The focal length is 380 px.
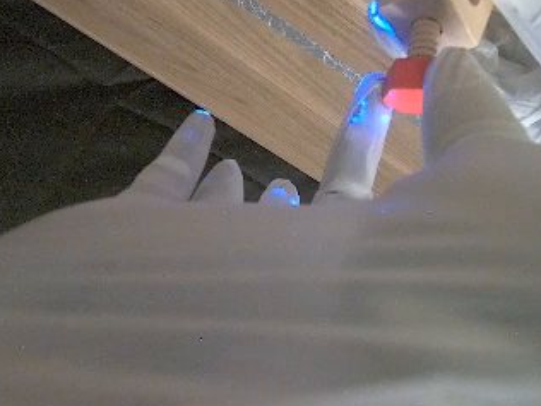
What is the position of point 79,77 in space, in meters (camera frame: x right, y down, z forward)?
(-0.278, -0.172, 0.566)

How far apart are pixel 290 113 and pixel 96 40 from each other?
31.1 centimetres

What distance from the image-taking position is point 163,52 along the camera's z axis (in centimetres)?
51.4

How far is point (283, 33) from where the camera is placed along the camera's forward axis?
0.382 metres

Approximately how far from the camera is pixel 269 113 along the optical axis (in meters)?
0.528

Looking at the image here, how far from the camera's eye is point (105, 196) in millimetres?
553

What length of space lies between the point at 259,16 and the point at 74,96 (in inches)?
13.03

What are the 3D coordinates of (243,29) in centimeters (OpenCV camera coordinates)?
(-2.8, -17.5, 40.4)

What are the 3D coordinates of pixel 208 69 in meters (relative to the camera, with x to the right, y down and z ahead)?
(-0.082, -0.166, 0.502)

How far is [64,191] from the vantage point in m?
0.541

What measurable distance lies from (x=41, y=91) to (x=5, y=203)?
150 millimetres

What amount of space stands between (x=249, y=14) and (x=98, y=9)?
0.239 metres

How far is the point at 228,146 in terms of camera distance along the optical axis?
2.013ft

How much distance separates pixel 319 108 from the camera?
466 mm

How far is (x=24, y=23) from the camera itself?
1.806ft

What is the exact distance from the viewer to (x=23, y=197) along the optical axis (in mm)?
527

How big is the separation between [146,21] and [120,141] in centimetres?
17.3
